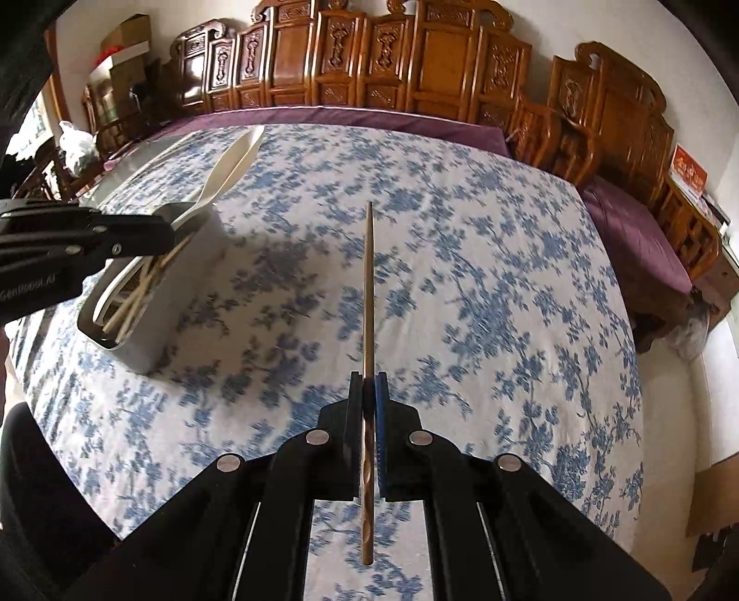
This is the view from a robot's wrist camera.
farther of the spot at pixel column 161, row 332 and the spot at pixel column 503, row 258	spot at pixel column 503, row 258
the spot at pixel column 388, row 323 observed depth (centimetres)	26.4
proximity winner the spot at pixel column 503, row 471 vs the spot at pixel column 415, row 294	spot at pixel column 503, row 471
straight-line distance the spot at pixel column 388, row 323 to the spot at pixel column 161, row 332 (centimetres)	22.6
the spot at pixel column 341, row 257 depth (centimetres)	31.0
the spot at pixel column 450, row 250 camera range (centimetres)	32.2
